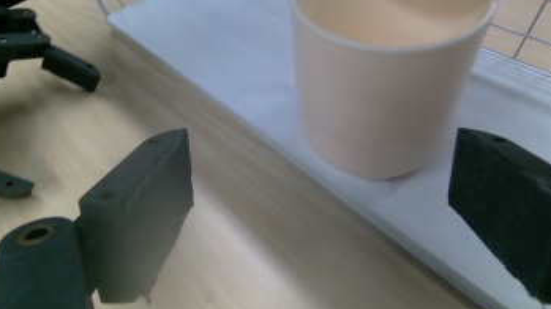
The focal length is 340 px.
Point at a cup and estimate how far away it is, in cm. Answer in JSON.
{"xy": [392, 63], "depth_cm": 12.2}
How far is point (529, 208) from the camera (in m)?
0.071
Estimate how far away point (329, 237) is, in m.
0.184
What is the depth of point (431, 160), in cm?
19.0
